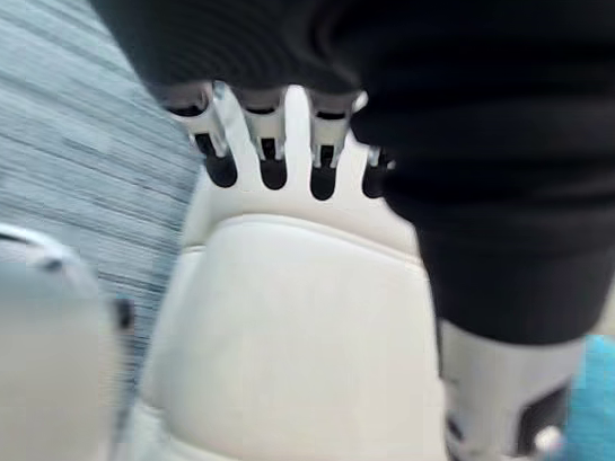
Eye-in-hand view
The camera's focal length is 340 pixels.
Q: Could you estimate how far point (49, 81) is from the camera? Round it.
A: That's 23 in.
Q: Compare the depth of point (558, 103) and point (611, 416); which is closer to the camera?
A: Point (558, 103) is closer.
Q: Say whether point (70, 115) is located less than 40 in from the camera that shot this. True or false?
A: True.
Q: Depth check: is point (567, 418) in front of point (55, 404) from the camera's point of view? True or false?
A: False.
Q: Along the viewing direction, how far away is point (154, 74)? Round it.
A: It's about 3 in away.
